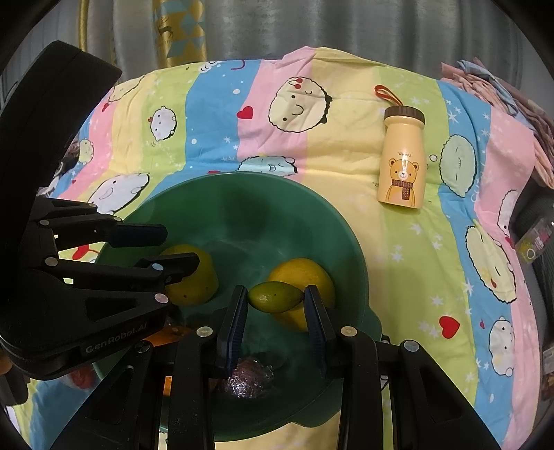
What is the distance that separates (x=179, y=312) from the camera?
0.176 metres

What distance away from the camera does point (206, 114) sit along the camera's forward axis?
32.3 cm

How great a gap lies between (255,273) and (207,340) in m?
0.130

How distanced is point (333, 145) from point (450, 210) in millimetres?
230

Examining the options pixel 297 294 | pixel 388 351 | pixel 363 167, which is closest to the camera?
pixel 388 351

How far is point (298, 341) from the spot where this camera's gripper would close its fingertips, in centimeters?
5.7

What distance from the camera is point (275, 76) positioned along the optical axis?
0.280m

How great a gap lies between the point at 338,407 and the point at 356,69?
15.84 inches

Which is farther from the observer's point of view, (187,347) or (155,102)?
(155,102)

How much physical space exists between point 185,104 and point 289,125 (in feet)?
0.684

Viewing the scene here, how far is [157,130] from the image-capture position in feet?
1.170

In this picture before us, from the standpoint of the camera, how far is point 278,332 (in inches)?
6.50

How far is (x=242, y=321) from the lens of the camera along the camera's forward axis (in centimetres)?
9.6

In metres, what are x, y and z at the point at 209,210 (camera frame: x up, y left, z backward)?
(0.026, 0.066, -0.207)

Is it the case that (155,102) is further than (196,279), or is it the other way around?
(155,102)

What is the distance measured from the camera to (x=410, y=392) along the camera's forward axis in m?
0.043

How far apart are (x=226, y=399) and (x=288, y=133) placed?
33.0 cm

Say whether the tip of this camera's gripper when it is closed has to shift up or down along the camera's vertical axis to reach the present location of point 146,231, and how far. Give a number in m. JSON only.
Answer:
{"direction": "up", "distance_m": 0.040}

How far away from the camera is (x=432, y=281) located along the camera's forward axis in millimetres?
187

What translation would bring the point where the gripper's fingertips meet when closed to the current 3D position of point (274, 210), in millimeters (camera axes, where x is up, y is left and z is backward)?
(60, 2, -65)

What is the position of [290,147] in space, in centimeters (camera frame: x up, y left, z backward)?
(13.8, -2.3, -31.2)

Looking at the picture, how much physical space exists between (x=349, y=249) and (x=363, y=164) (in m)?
0.239

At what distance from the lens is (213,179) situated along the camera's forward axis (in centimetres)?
19.0

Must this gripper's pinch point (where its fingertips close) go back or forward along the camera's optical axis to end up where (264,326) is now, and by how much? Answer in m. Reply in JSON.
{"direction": "forward", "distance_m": 0.041}

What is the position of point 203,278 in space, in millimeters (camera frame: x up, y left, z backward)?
(-34, 58, -163)

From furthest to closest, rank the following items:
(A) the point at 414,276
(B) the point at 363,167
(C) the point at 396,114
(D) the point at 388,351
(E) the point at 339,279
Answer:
(B) the point at 363,167
(C) the point at 396,114
(A) the point at 414,276
(E) the point at 339,279
(D) the point at 388,351

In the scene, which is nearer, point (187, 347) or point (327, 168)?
point (187, 347)
